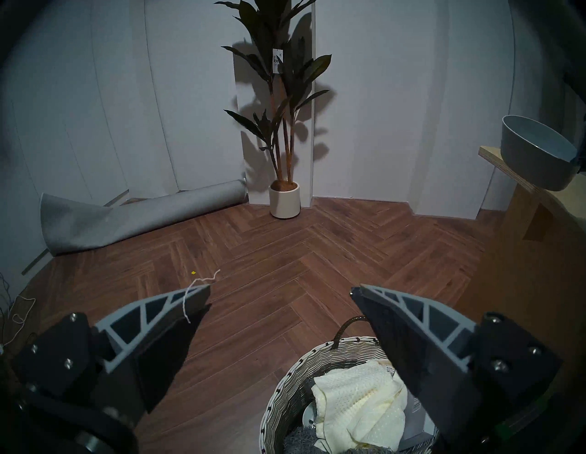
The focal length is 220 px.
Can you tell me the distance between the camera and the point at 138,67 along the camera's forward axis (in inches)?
55.36

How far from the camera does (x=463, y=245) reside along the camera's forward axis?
1280mm

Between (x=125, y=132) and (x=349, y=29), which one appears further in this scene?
(x=125, y=132)

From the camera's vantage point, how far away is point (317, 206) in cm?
174.4

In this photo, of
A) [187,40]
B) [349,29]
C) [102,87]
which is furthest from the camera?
[102,87]

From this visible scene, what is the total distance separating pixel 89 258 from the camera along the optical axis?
1270mm

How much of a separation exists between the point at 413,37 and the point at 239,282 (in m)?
1.808

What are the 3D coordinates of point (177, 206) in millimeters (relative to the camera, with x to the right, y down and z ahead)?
(-806, -135, 1567)

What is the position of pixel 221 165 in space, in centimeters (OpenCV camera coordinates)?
(-57.5, -51.6, 189.0)

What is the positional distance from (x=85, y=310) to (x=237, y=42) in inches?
68.22

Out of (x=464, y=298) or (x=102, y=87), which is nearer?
(x=464, y=298)

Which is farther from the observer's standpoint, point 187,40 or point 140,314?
point 187,40

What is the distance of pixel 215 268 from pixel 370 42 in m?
1.679

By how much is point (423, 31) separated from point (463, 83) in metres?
0.431

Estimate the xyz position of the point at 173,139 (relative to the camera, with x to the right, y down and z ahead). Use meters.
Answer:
(-0.998, -0.748, 1.835)

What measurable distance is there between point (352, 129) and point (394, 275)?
105.8cm

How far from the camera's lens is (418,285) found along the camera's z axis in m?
1.047

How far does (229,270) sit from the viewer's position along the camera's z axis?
3.873ft

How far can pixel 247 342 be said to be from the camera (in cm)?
84.1

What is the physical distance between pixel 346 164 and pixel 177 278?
140.8cm

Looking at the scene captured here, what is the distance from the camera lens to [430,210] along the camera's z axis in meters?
1.582

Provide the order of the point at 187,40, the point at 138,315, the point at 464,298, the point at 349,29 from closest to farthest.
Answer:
the point at 138,315
the point at 464,298
the point at 349,29
the point at 187,40

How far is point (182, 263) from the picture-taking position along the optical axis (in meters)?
1.232
